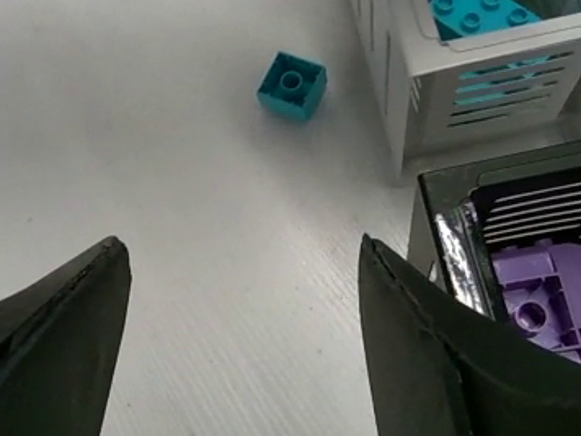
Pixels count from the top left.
Comparing how far the spot at pixel 260,244 and the purple lego located at 555,284 are from the camera, the nearer is the purple lego located at 555,284.
Comparing how far the black container located at 563,154 and the spot at pixel 403,433 are from the camera, the nearer is the spot at pixel 403,433.
Comparing how far the spot at pixel 160,364 and the spot at pixel 28,307 are from the camera, the nearer is the spot at pixel 28,307.
Comparing how far the spot at pixel 405,152 and the spot at pixel 146,115 are from the camera, the nearer is the spot at pixel 405,152.
The picture puts the spot at pixel 343,266 at a depth of fourteen inches.
The black container located at 563,154 and the spot at pixel 403,433 are six inches apart.
From the purple lego located at 555,284 to the spot at pixel 405,152 it is four inches.
